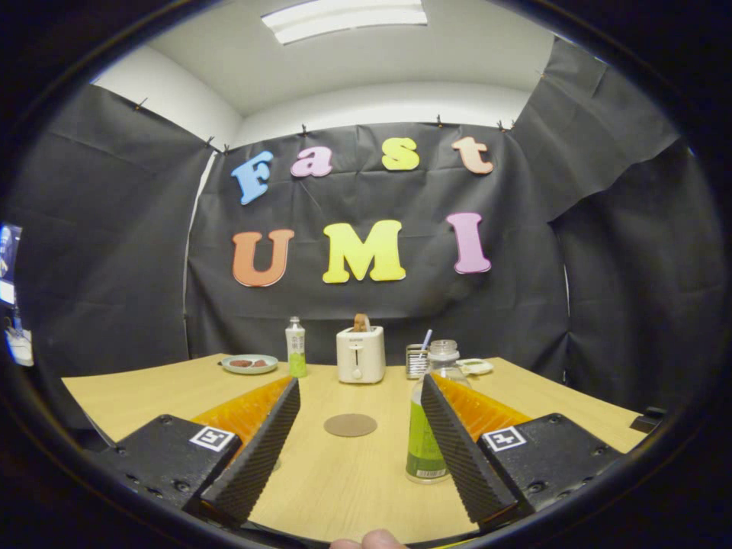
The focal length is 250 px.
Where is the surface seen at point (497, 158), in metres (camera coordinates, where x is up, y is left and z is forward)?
(0.676, -0.667, 0.978)

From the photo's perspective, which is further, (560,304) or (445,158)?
(445,158)

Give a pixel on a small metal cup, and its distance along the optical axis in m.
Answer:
(415,361), 0.670 m

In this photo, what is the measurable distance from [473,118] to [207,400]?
6.512 feet

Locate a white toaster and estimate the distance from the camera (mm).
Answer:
(360, 354), 633 mm

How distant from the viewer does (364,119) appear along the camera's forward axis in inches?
50.13

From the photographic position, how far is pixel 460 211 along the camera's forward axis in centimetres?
99.1

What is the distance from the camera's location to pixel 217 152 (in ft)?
4.222

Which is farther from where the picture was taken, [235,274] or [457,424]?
[235,274]

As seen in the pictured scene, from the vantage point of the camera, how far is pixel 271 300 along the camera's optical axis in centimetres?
100.9

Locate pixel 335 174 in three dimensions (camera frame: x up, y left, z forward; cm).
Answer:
(57.3, 15.3, 112.3)

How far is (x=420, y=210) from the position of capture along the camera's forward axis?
103.0 centimetres

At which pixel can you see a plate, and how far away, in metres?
[249, 364], 0.722 metres

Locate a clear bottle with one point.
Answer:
(422, 442)

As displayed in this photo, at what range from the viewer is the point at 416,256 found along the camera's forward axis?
98.5 cm

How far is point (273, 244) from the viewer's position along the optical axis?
1.072 metres

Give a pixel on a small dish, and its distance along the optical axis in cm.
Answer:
[475,367], 64.8 cm

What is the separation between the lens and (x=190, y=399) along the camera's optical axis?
14.78 inches

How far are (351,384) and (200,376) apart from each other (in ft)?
1.528

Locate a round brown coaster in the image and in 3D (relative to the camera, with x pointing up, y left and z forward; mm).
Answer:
(350,425), at (-316, 28, 367)

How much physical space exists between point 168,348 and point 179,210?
0.853 meters

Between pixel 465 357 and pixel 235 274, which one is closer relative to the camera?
pixel 465 357

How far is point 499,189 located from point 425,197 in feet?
1.186
